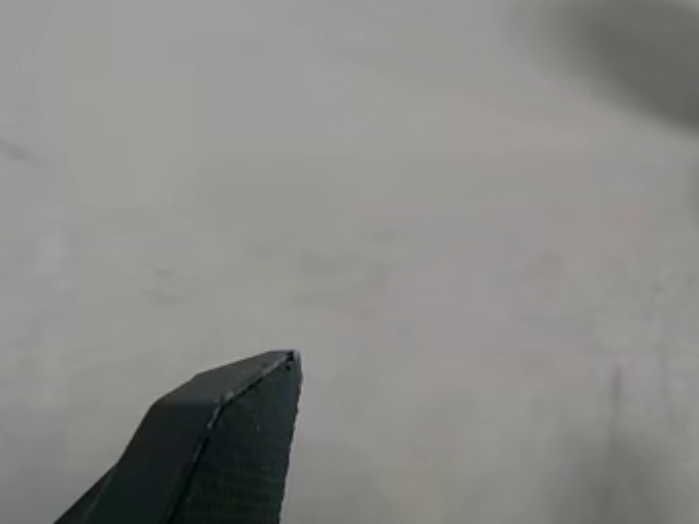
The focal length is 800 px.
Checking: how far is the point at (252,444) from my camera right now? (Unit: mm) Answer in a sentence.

It's about 84 mm away.

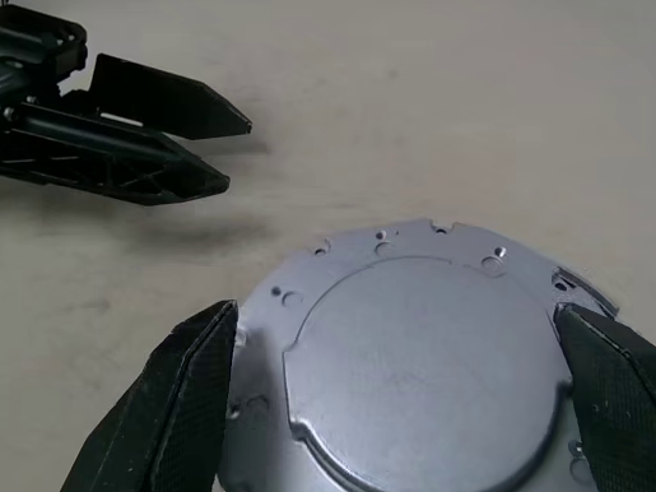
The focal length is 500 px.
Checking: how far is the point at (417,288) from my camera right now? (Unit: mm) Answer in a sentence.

It's about 108 mm away.

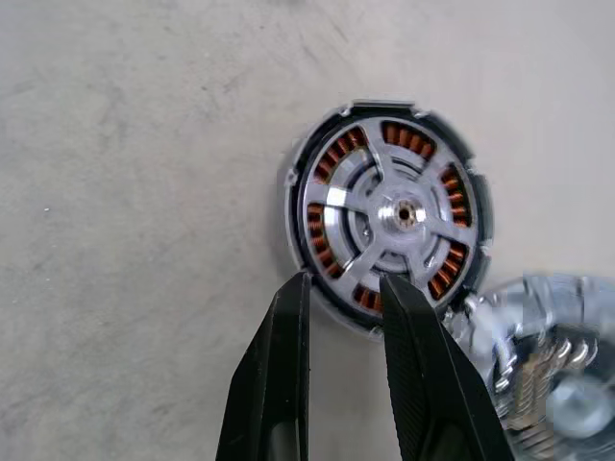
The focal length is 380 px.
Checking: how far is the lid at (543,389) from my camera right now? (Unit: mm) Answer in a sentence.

It's about 130 mm away.

